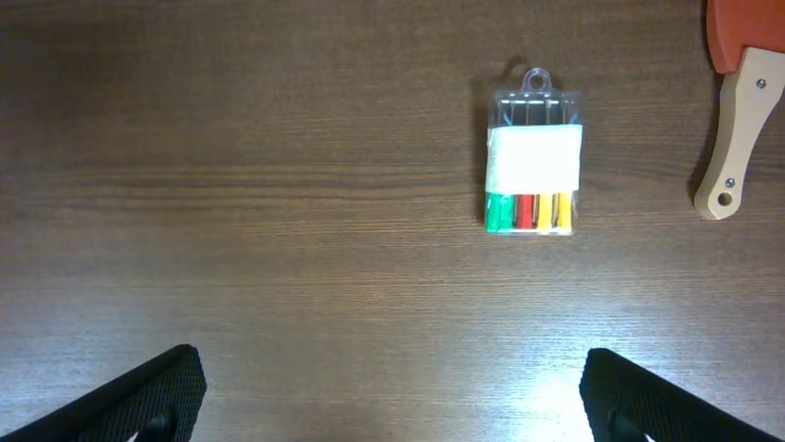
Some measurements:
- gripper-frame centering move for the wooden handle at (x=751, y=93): 10.8 inches right, 1.3 inches up.
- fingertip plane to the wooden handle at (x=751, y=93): 9.5 inches.
